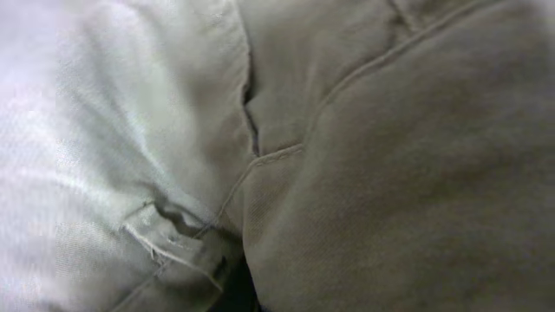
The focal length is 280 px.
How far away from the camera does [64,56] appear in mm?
139

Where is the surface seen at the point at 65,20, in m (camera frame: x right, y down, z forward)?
(-0.109, -0.069, 0.142)

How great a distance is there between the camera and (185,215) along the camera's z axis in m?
0.12

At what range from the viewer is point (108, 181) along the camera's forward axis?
12.6cm

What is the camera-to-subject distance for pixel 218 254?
0.11 metres

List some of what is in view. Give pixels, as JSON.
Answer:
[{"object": "shorts", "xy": [399, 173]}]

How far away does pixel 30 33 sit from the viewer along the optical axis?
0.14 metres

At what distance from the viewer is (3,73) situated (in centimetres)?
13.0

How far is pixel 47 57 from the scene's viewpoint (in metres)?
0.14

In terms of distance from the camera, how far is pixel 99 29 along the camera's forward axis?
0.14 metres
